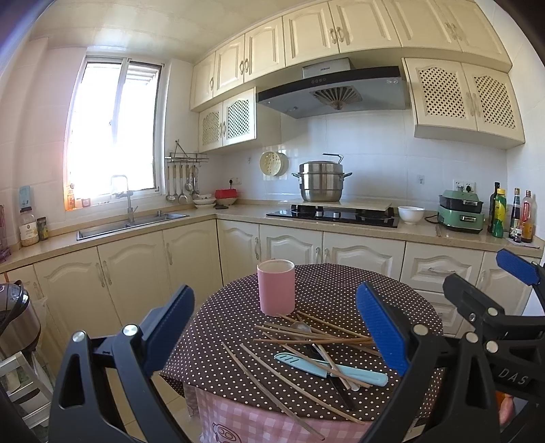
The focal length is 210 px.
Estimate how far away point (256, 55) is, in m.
1.170
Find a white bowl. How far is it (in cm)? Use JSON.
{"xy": [411, 215], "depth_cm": 89.4}
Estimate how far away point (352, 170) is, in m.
1.412
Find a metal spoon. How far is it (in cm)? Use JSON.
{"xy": [301, 328], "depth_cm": 36.8}
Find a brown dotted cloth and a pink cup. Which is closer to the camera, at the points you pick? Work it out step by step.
Brown dotted cloth: at (341, 286), depth ≈ 55.6 cm
Pink cup: at (276, 288), depth ≈ 42.9 cm
Comparison: 42.9 < 55.6
Closer: pink cup
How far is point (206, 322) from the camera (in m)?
0.415
